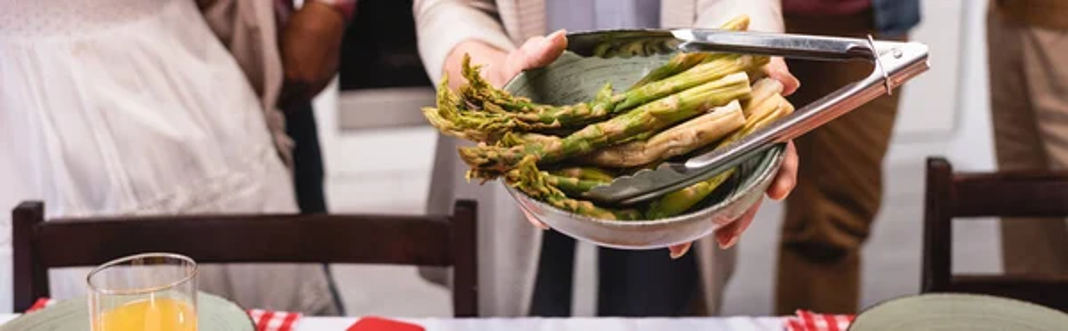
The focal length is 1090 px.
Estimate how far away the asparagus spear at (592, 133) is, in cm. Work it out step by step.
Endpoints: (469, 166), (750, 89)
Physical size: about 23.3 cm
Size in the image = sqrt((750 - 469)^2 + (166 - 89)^2) = 291 px
Depth = focal length * physical size / size in the image = 1090 * 23.3 / 291 = 87.3 cm
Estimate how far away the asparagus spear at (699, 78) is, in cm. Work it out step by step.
Endpoints: (614, 108), (768, 57)
Physical size: about 13.6 cm
Size in the image = sqrt((768 - 614)^2 + (108 - 57)^2) = 162 px
Depth = focal length * physical size / size in the image = 1090 * 13.6 / 162 = 91.5 cm
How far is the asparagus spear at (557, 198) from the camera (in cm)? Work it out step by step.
Endpoints: (522, 159), (636, 219)
Physical size: about 9.8 cm
Size in the image = sqrt((636 - 522)^2 + (219 - 159)^2) = 129 px
Depth = focal length * physical size / size in the image = 1090 * 9.8 / 129 = 82.8 cm
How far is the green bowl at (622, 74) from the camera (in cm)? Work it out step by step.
Endpoints: (506, 187), (768, 185)
Physical size: about 20.4 cm
Size in the image = sqrt((768 - 506)^2 + (187 - 185)^2) = 262 px
Depth = focal length * physical size / size in the image = 1090 * 20.4 / 262 = 84.9 cm
